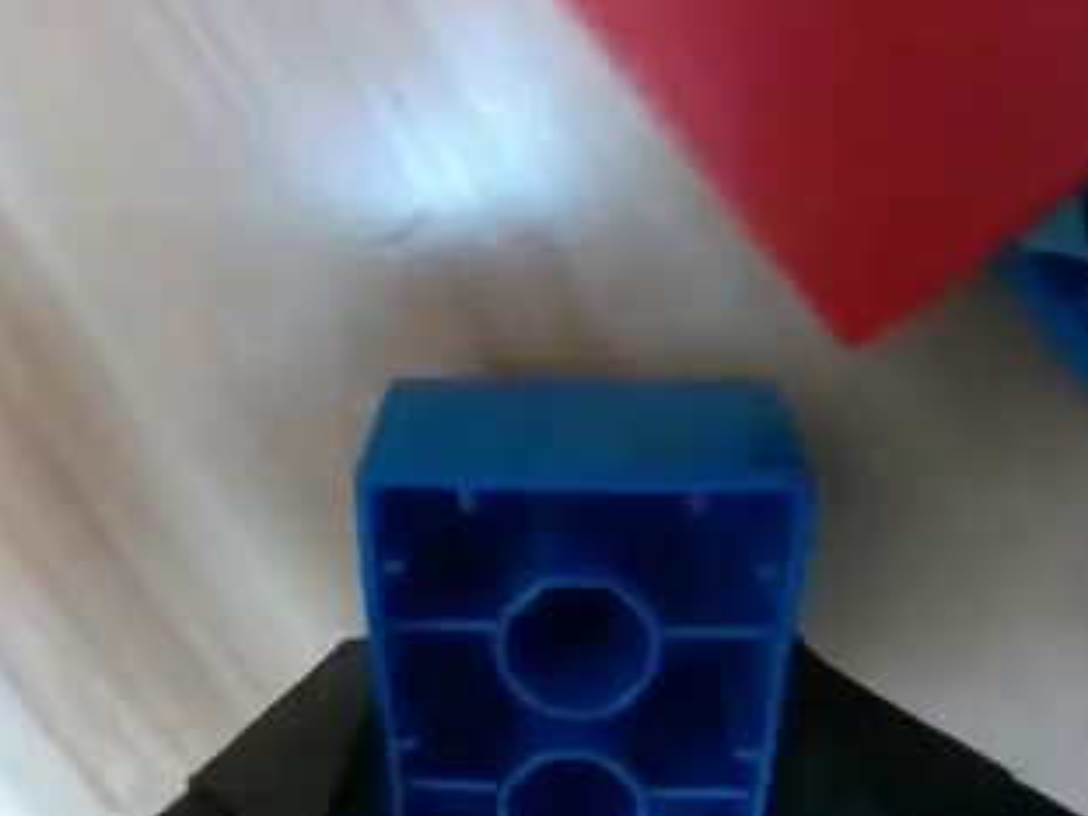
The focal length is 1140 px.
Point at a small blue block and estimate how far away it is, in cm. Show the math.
Pixel: (585, 509)
Endpoints: (376, 675), (785, 675)
Span in pixels = 785 - 376 = 409 px
Physical span: about 3.1 cm
Depth = focal length * physical span / span in pixels = 1140 * 3.1 / 409 = 8.6 cm
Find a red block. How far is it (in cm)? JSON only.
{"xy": [911, 33], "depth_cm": 6.0}
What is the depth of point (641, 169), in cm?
9.2
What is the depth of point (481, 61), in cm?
9.1
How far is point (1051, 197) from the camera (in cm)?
6.2
